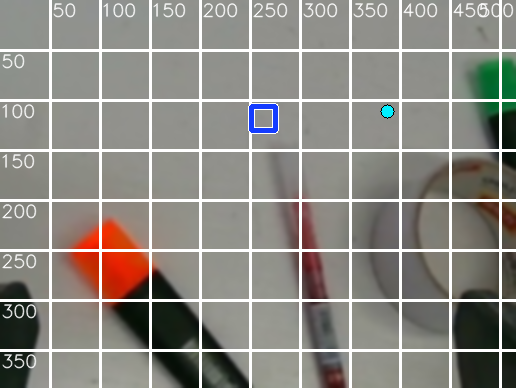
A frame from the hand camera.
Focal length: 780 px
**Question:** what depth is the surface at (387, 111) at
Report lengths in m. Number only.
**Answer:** 0.438

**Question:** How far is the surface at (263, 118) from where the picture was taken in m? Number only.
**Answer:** 0.413

